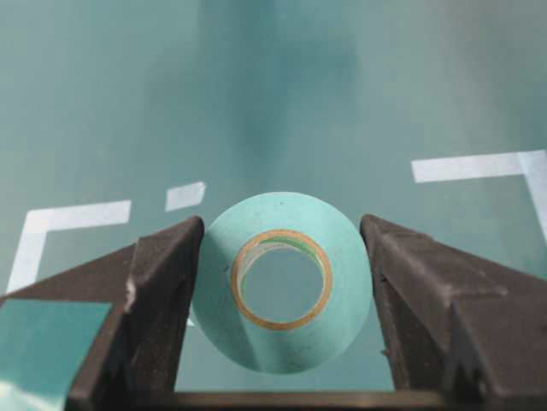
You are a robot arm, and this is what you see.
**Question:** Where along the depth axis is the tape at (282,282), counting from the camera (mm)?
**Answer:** ~336 millimetres

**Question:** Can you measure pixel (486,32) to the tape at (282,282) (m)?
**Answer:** ~0.260 metres

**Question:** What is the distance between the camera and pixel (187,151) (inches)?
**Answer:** ~15.8 inches

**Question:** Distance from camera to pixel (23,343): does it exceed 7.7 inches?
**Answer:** no

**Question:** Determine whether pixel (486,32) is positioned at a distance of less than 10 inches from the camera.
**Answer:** no

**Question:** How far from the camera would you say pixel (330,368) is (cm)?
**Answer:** ~30.5 centimetres

